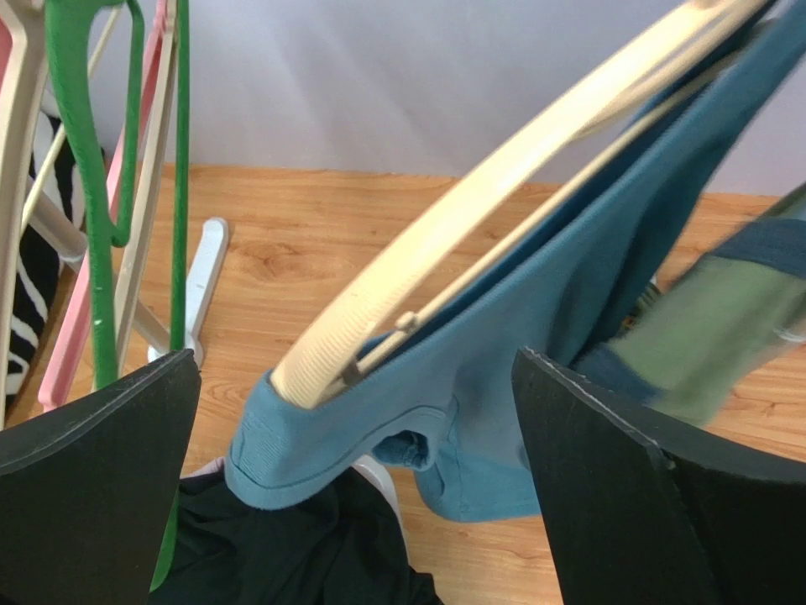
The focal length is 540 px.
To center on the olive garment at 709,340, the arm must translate right.
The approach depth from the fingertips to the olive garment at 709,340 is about 2.2 cm.
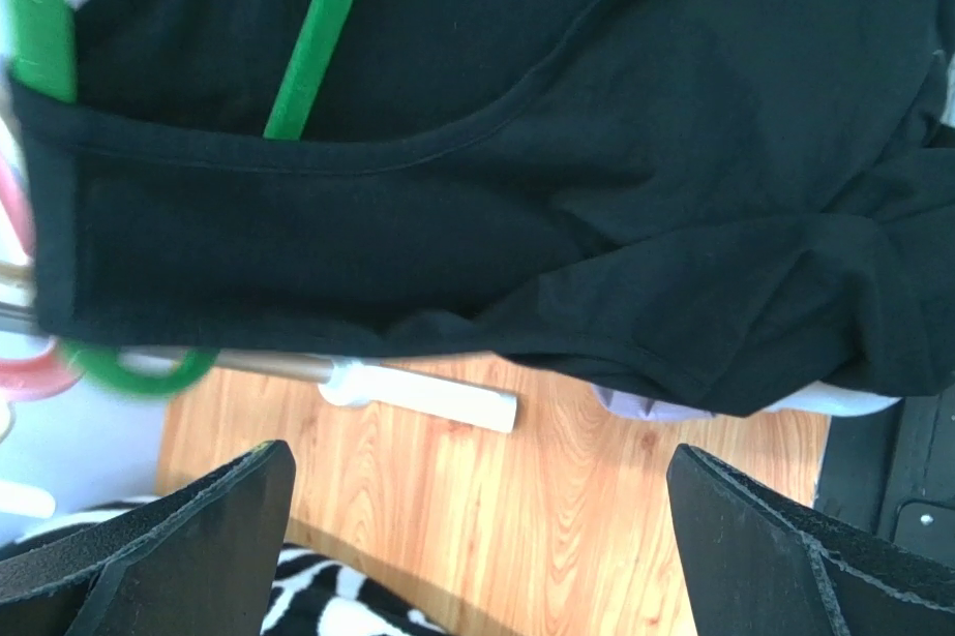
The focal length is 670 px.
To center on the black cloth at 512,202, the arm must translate right.
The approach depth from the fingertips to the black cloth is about 14.7 cm.
